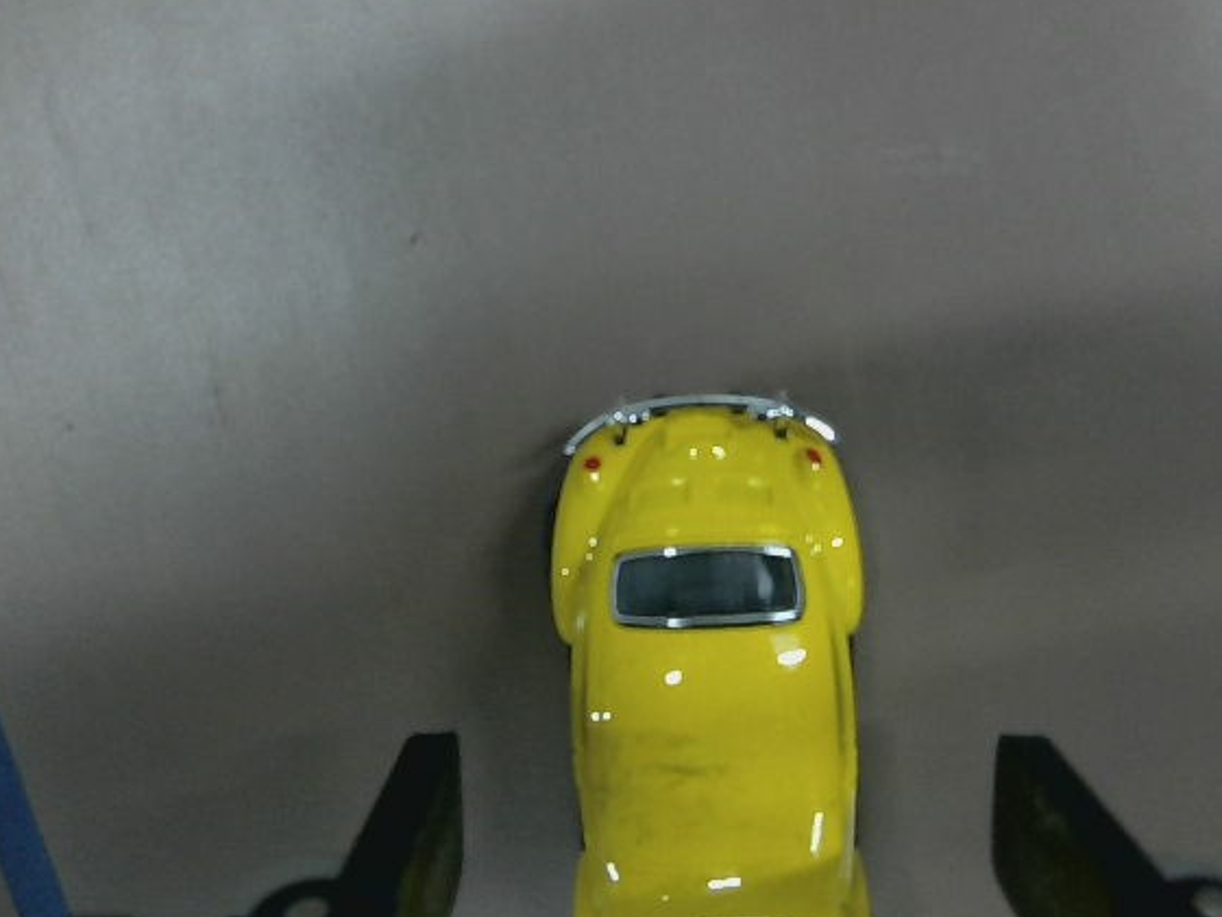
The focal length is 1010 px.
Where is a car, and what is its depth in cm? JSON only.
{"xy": [706, 569], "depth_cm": 14.0}
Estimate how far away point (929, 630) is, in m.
0.173
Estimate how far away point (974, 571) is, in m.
0.171
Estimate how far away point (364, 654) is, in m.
0.179
